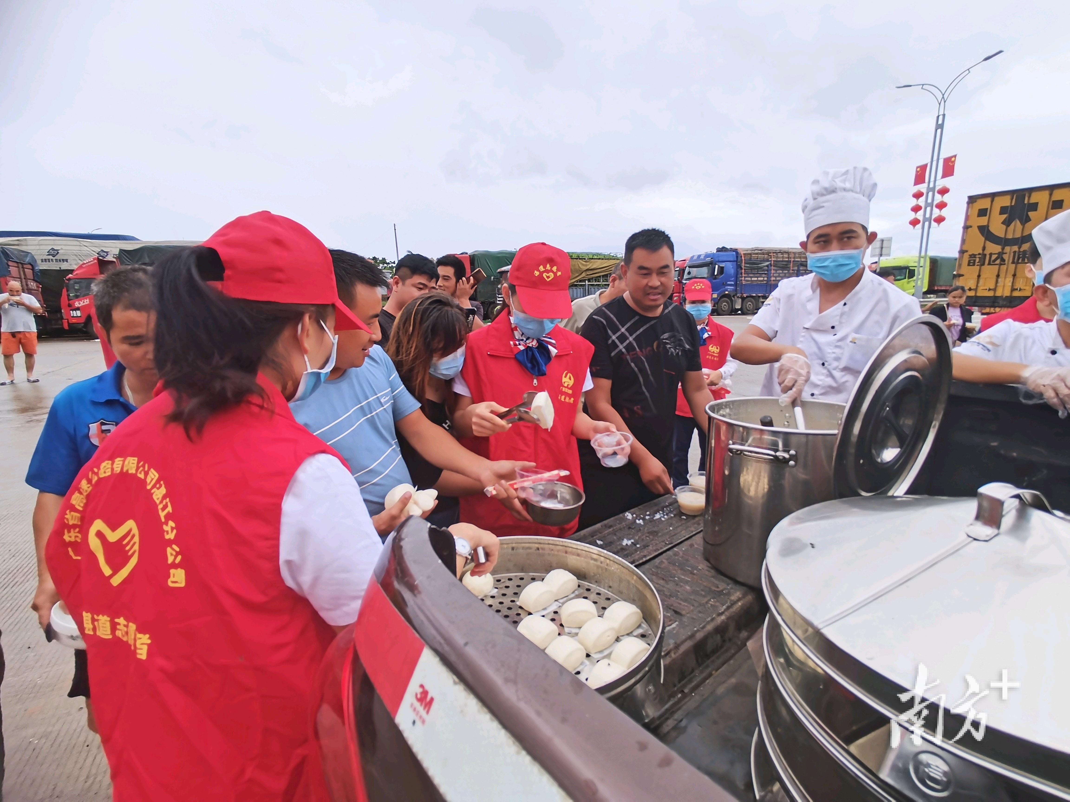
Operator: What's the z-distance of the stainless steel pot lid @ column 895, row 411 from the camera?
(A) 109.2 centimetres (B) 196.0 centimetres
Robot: A
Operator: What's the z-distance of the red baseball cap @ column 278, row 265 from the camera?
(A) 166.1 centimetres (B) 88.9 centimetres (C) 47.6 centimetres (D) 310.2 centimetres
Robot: B
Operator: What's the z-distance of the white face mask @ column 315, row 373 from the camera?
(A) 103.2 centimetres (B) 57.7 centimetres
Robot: A
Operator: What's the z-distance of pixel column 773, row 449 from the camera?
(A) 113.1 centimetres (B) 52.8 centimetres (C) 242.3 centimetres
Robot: A
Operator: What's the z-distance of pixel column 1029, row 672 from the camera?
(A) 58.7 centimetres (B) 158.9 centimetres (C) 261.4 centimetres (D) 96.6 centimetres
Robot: A
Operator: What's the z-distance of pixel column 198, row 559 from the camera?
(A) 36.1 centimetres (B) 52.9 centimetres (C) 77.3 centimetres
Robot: C
